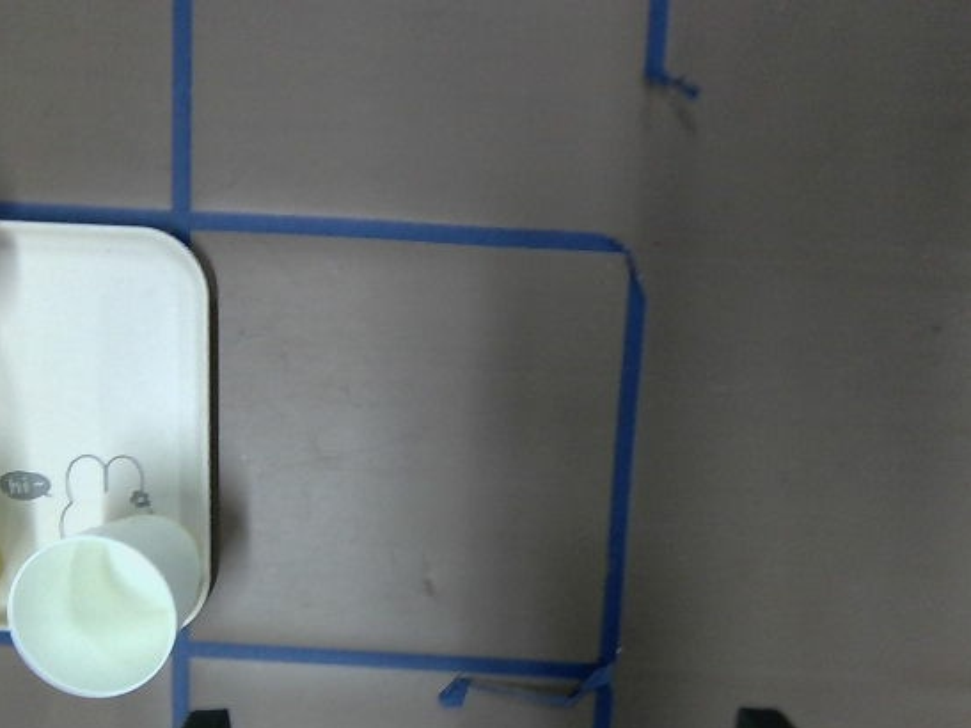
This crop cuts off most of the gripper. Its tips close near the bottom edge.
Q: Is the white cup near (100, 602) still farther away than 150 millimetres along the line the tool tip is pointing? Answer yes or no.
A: yes
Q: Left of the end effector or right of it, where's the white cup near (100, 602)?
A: left
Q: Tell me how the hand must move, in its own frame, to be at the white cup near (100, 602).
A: 187 millimetres left, 65 millimetres down and 267 millimetres forward
